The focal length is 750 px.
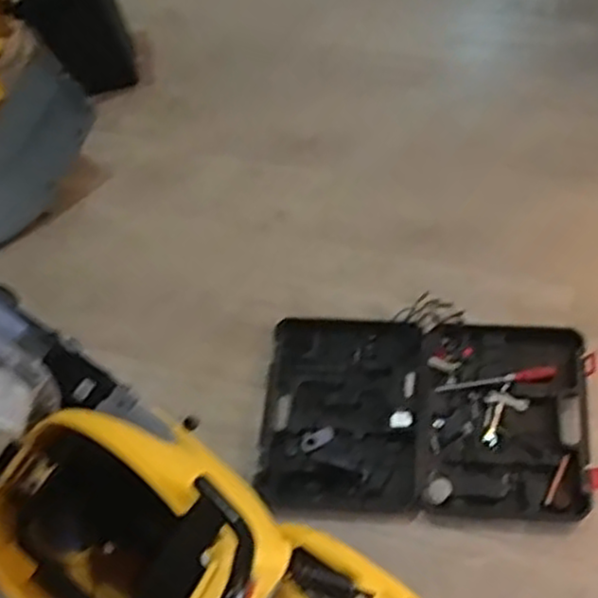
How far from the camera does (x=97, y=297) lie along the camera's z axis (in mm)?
1703

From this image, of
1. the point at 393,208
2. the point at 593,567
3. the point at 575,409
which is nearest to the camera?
the point at 593,567

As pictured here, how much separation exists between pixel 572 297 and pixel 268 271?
0.696 m

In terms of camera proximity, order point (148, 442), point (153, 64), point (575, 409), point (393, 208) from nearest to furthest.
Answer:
1. point (148, 442)
2. point (575, 409)
3. point (393, 208)
4. point (153, 64)

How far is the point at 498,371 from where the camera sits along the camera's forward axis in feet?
5.028

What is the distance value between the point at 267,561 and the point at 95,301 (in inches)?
36.03

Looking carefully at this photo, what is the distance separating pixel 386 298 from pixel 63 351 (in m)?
0.725

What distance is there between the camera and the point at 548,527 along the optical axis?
4.545 feet

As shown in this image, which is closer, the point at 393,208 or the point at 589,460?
the point at 589,460

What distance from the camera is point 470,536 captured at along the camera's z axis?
1405mm

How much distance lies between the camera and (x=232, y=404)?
1588mm

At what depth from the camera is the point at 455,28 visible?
2010 mm

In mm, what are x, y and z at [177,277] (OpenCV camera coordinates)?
(-272, -44, 1725)

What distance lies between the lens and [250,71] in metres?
1.878

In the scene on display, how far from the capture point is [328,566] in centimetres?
112.8

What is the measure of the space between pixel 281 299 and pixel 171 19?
0.859 meters

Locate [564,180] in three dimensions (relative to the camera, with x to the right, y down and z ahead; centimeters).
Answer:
(64.4, -28.6, 180.9)

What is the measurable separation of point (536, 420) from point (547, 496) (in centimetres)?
16.4

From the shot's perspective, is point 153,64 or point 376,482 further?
point 153,64

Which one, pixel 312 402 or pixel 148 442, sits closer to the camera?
pixel 148 442

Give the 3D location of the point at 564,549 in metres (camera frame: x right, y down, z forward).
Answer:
(0.511, 0.481, 1.361)

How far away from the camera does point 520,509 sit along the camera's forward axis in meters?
1.408

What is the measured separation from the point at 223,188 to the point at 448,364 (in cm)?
66.9
